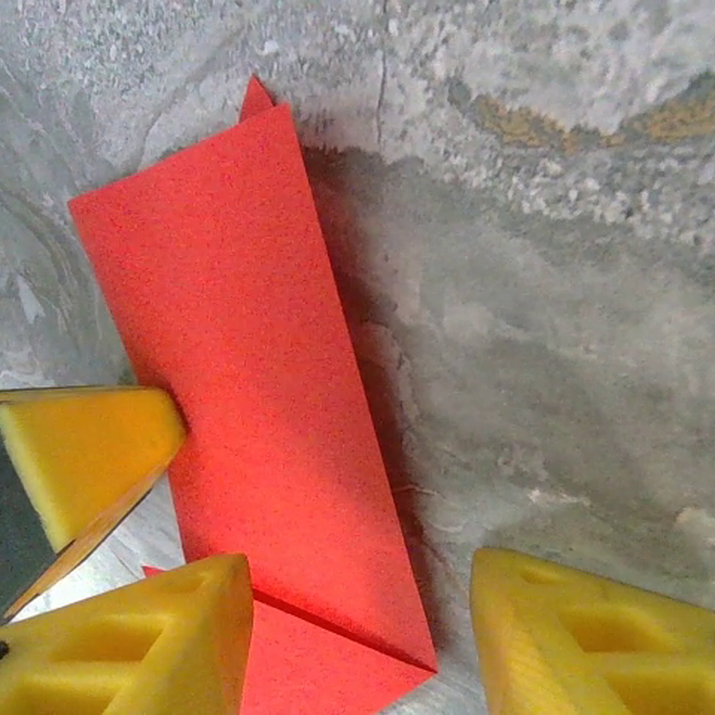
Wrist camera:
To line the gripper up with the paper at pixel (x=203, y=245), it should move 3.0 cm left and 4.5 cm up.
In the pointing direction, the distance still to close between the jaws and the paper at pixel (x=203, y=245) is 3.8 cm.
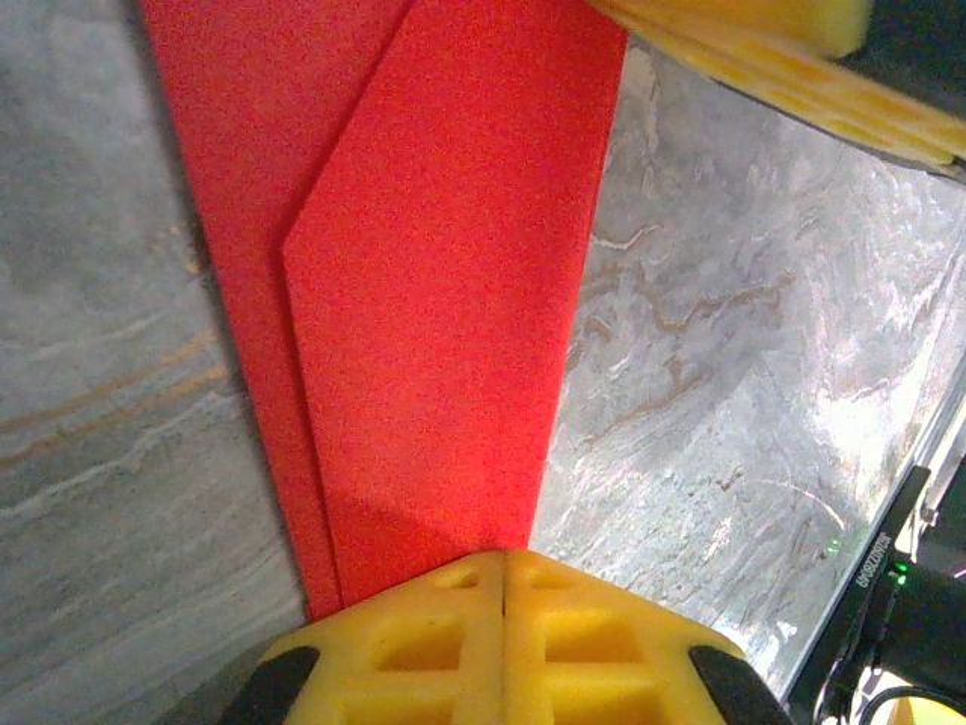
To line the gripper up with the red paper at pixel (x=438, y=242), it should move 0.7 cm left and 5.4 cm up.
